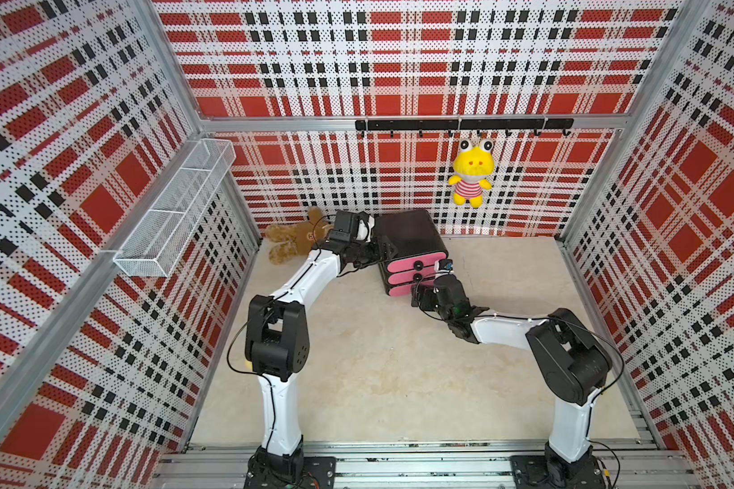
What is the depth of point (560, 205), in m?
1.18
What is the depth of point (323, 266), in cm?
65.5
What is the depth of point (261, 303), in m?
0.55
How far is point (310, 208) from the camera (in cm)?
116.5
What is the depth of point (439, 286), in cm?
76.6
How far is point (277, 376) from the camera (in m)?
0.57
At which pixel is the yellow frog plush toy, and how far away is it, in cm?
(472, 162), 93.7 cm
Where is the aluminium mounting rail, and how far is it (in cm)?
(425, 470), 76.4 cm
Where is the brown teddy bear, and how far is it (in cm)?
(290, 241), 114.8 cm
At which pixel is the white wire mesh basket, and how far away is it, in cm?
(182, 199), 80.3 cm
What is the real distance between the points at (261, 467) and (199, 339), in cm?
45.7
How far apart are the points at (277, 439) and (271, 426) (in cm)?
3.1
